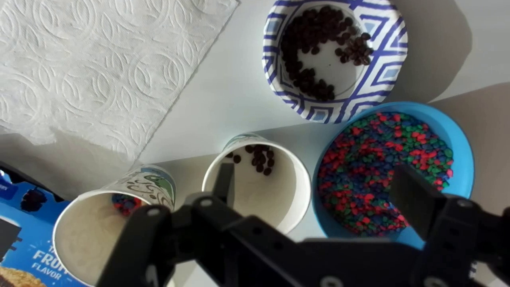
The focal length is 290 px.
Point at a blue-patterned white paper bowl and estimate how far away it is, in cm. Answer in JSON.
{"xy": [363, 83], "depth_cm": 33.1}
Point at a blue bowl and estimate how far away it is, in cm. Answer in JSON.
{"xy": [441, 124], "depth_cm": 30.3}
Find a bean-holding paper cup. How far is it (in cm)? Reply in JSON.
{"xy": [91, 221], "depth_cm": 26.9}
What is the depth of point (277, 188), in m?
0.311
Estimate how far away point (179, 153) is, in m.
0.335
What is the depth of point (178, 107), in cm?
32.3
